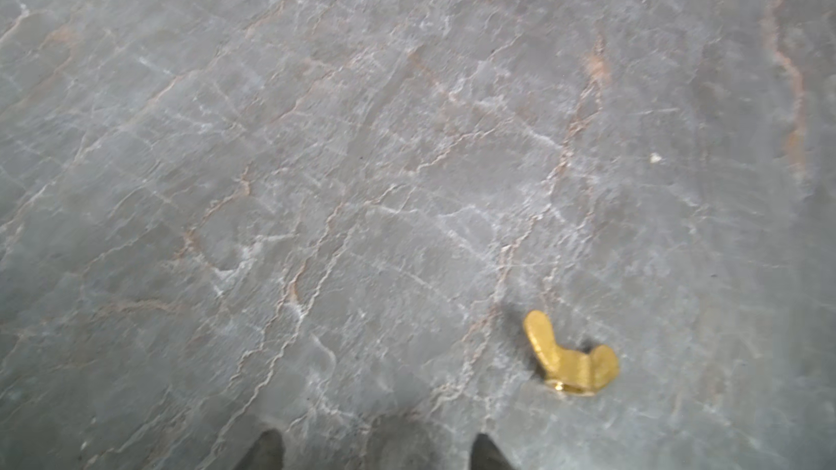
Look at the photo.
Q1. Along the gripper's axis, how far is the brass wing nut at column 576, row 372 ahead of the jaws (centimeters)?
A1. About 2.4 cm, forward only.

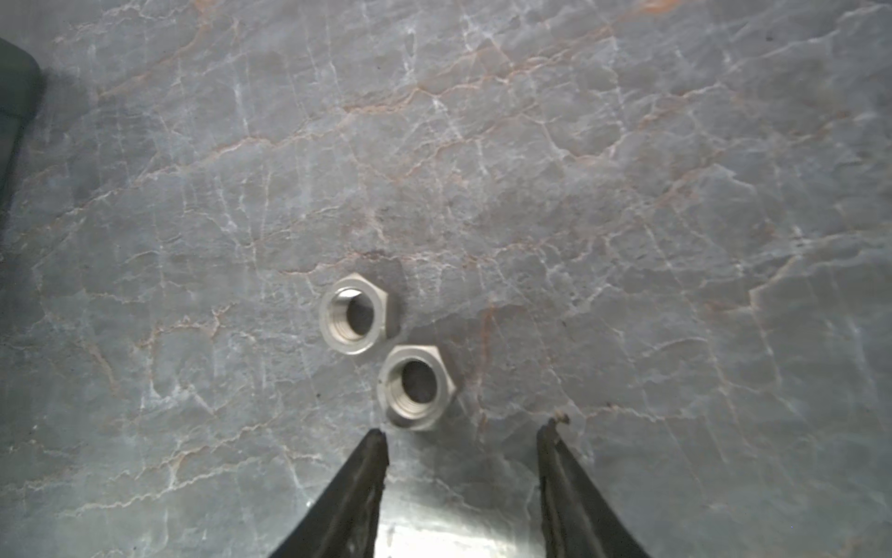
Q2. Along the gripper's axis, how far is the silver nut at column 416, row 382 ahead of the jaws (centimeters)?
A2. About 1.9 cm, forward only.

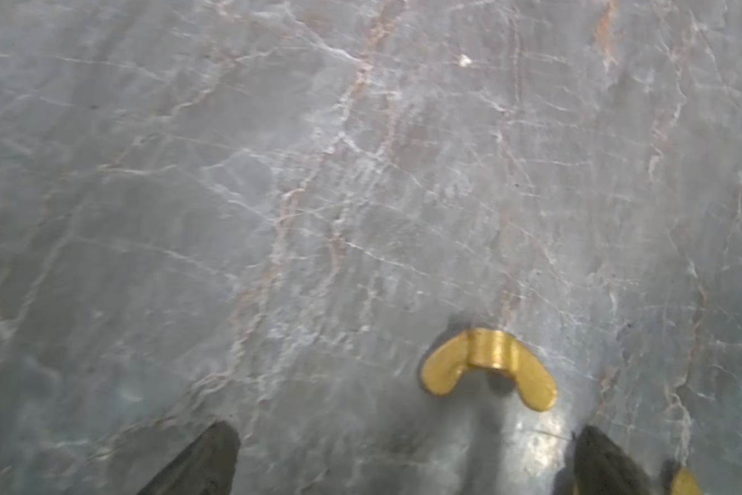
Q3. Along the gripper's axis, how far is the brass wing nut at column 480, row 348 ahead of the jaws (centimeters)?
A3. About 2.2 cm, forward only.

